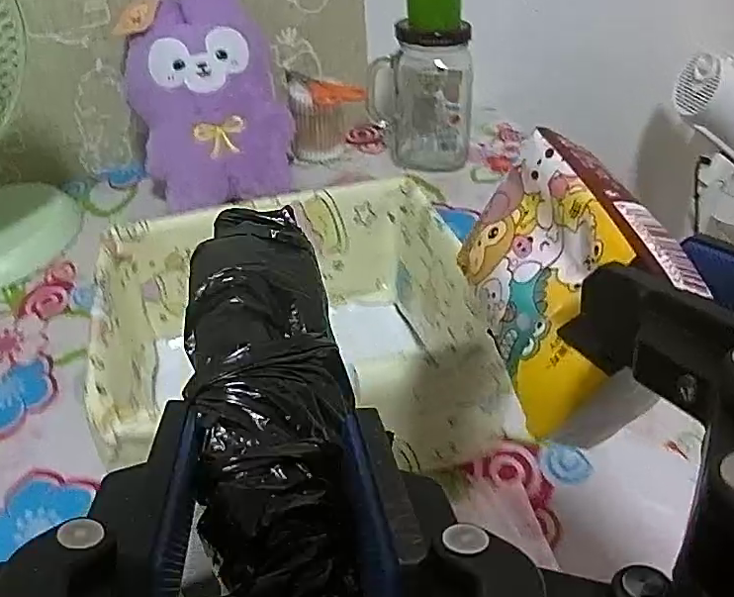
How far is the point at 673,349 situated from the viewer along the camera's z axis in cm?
9.8

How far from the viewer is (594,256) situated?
0.135 metres

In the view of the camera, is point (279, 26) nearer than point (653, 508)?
No

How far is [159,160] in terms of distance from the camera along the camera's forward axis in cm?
51.1

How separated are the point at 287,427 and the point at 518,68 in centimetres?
70.7

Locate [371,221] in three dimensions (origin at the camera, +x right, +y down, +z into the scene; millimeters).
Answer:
(3, -49, 390)

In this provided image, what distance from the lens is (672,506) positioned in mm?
304

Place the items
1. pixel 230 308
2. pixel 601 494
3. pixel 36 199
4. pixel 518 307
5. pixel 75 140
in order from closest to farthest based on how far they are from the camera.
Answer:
pixel 230 308 → pixel 518 307 → pixel 601 494 → pixel 36 199 → pixel 75 140

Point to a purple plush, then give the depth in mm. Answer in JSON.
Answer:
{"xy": [210, 96], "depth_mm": 498}

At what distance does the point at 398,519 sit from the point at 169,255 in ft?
0.995

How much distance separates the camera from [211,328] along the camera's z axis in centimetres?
12.9

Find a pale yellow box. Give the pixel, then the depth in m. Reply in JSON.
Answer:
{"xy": [122, 344], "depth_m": 0.299}

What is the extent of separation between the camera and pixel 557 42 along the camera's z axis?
27.91 inches

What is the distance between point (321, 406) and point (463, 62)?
48.8cm

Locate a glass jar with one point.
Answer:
(432,107)

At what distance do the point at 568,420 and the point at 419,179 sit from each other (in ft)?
1.531

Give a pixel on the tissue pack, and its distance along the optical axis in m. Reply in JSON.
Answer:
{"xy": [536, 285], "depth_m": 0.150}

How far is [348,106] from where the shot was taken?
650 mm

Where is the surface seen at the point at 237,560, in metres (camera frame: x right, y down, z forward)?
(-0.021, 0.047, 0.099)

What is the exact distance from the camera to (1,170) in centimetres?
57.1

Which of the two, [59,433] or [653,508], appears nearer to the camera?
[653,508]
